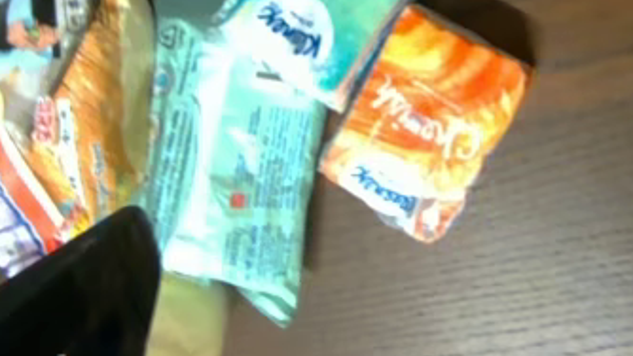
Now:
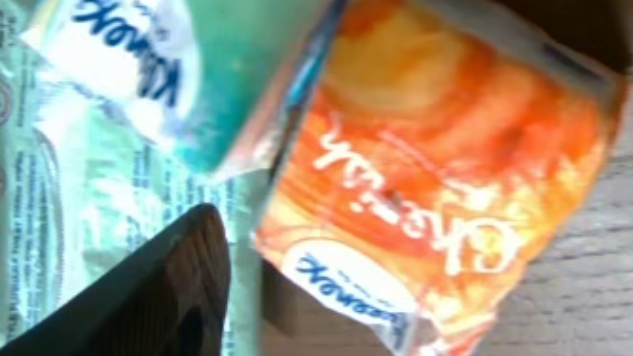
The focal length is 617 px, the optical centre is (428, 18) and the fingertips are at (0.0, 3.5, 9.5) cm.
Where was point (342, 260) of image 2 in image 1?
[381, 163]
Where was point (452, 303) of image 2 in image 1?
[445, 178]
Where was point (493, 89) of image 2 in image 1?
[470, 56]
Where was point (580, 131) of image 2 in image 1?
[511, 77]
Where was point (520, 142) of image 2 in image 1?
[482, 83]
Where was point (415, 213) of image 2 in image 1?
[429, 123]
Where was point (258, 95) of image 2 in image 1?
[358, 54]
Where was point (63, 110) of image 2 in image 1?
[213, 83]
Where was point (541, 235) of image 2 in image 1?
[492, 136]
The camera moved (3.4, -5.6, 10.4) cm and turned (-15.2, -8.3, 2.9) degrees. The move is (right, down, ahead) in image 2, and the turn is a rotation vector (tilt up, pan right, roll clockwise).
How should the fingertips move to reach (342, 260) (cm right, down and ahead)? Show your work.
In image 1: (381, 163)
Lens distortion: small
Without the rotation = (381, 163) rotated by (15.2, 8.3, -2.9) degrees = (474, -4)
Shift in y = -4 - 260 = -264 px
Pixels from centre = -4 - 18 = -22 px
Depth = (focal length · move down - pixels from centre · move ahead) / shift = (617 · (-5.6) - (-22) · 10.4) / (-264) = (-3455.2 - (-228.8)) / (-264) = -3226.4 / (-264) = 12.2 cm
Right of the camera = (x - centre x) · depth / focal length = (342 - 428) · 12.2 / 617 = -1.7 cm
Down from the camera = (y - centre y) · depth / focal length = (260 - 18) · 12.2 / 617 = 4.8 cm
From the fingertips = (right, down, depth) - fingertips = (-1.7, 4.8, 12.2) - (0.0, 3.5, 9.5) = (-1.7, 1.3, 2.7) cm
Between the fingers? no
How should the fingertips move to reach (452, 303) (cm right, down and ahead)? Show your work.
In image 1: (445, 178)
Lens distortion: small
Without the rotation = (445, 178) rotated by (15.2, 8.3, -2.9) degrees = (538, 8)
Shift in y = 8 - 303 = -295 px
Pixels from centre = 8 - 18 = -10 px
Depth = (focal length · move down - pixels from centre · move ahead) / shift = (617 · (-5.6) - (-10) · 10.4) / (-295) = (-3455.2 - (-104)) / (-295) = -3351.2 / (-295) = 11.4 cm
Right of the camera = (x - centre x) · depth / focal length = (452 - 428) · 11.4 / 617 = 0.4 cm
Down from the camera = (y - centre y) · depth / focal length = (303 - 18) · 11.4 / 617 = 5.3 cm
From the fingertips = (right, down, depth) - fingertips = (0.4, 5.3, 11.4) - (0.0, 3.5, 9.5) = (0.4, 1.8, 1.9) cm
Between the fingers? no
